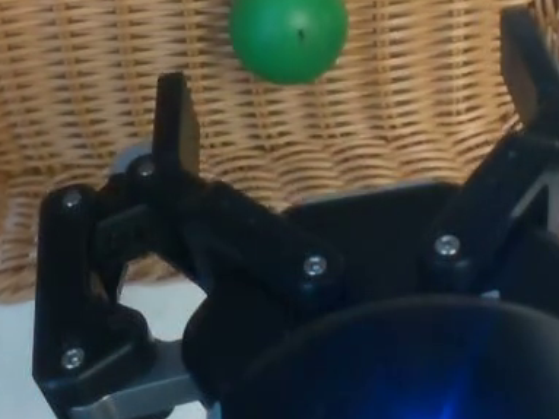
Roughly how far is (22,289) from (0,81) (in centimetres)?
8.5

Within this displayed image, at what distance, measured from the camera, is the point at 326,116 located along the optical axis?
0.370 m

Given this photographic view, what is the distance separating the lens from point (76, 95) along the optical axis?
35.9cm

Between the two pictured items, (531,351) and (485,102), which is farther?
(485,102)

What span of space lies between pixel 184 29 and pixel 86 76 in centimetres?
4.4

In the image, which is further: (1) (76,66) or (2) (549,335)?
(1) (76,66)

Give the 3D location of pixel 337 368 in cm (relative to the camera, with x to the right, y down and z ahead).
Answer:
(0.8, 2.1, 11.6)

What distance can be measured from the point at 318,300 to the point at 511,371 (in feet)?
0.104

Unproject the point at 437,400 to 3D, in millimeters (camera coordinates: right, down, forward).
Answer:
(19, 23, 109)

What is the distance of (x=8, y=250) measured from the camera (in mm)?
352

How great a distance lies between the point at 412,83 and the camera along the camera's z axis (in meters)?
0.365

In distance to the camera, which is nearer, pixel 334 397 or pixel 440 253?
pixel 334 397

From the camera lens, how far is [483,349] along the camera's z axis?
0.115m

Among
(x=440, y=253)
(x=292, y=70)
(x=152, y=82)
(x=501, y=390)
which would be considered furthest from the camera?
(x=152, y=82)

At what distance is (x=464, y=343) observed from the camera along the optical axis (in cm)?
11.6

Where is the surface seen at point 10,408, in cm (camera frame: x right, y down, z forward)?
(-13.6, 10.1, 44.9)

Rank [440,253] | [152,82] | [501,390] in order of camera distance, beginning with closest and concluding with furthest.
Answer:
[501,390] → [440,253] → [152,82]

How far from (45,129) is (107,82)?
3.4 cm

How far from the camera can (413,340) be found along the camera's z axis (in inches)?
4.61

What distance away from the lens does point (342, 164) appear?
14.55 inches

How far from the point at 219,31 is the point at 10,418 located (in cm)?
23.4

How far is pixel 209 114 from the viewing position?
1.201 ft

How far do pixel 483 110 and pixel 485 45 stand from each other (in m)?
0.028
